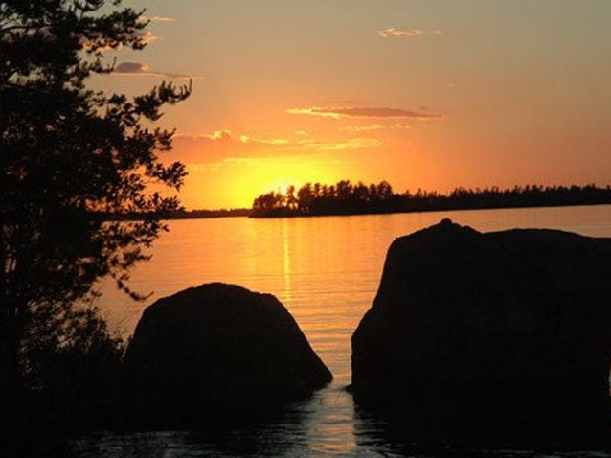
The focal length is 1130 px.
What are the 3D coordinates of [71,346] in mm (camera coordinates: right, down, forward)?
(-4485, 2248, 21586)

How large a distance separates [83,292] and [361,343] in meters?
6.29

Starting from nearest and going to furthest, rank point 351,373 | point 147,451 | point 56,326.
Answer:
1. point 147,451
2. point 56,326
3. point 351,373

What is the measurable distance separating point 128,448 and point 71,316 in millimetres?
4864

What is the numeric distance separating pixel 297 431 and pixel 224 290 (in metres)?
4.79

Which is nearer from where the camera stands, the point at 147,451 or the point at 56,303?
the point at 147,451

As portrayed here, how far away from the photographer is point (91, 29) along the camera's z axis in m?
25.3

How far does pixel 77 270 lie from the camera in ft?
77.0

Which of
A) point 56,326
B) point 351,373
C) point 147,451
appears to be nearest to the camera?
point 147,451

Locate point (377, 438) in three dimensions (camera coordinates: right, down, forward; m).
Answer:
(1.26, 3.64, 19.72)

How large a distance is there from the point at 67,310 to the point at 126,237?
9.21 feet

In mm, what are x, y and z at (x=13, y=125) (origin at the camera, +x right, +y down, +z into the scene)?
(-5981, -2131, 23101)

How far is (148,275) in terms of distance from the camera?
74126 millimetres

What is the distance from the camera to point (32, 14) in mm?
24063

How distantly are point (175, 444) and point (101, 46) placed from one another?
429 inches

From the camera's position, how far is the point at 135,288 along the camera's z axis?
61829mm

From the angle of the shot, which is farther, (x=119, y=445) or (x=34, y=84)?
(x=34, y=84)

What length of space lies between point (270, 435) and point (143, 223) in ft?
24.0

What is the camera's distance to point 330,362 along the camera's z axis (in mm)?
31197

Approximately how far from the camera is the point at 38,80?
24.3 metres

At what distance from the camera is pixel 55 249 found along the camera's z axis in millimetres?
22924

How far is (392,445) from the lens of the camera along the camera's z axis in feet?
62.6
